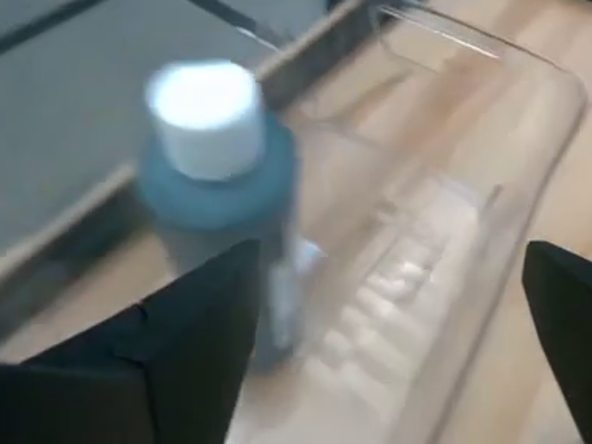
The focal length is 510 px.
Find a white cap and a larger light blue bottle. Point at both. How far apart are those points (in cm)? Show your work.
White cap: at (204, 94), depth ≈ 13.4 cm
Larger light blue bottle: at (218, 170), depth ≈ 14.2 cm
Offset across the image ≈ 2.0 cm
Depth offset = 14.2 - 13.4 = 0.8 cm
Straight-line distance = √(offset across the image² + depth offset²) = √(2.0² + 0.8²) = 2.2 cm
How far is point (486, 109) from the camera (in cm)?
37.6
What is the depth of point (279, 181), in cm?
15.0
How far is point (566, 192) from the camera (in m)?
0.334
